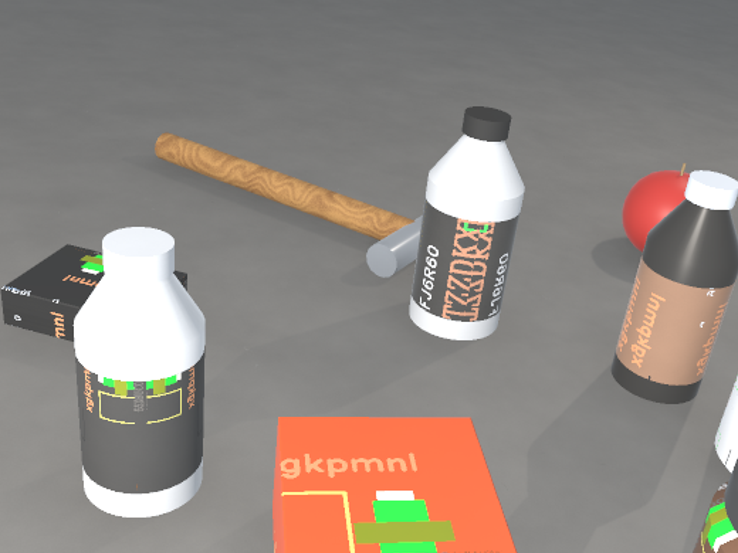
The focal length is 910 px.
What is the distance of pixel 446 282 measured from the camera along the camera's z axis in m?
0.600

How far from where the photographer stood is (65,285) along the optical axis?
0.578m

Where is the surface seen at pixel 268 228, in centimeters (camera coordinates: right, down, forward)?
(-8.0, -3.8, 74.1)

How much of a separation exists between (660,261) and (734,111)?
0.794 meters

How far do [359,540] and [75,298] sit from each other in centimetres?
28.2

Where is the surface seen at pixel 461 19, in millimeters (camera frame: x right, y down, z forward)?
(158, -436, 1541)

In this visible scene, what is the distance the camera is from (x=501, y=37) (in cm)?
145.5

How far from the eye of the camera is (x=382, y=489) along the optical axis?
0.392m

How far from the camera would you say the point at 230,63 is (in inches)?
45.05

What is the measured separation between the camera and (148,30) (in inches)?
48.53

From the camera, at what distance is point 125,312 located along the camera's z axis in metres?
0.401

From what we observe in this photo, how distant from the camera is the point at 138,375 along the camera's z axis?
40.5 centimetres

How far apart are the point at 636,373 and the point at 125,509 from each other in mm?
321

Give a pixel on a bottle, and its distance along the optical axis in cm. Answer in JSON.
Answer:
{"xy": [139, 380], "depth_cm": 40.7}

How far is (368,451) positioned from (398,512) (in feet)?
0.135
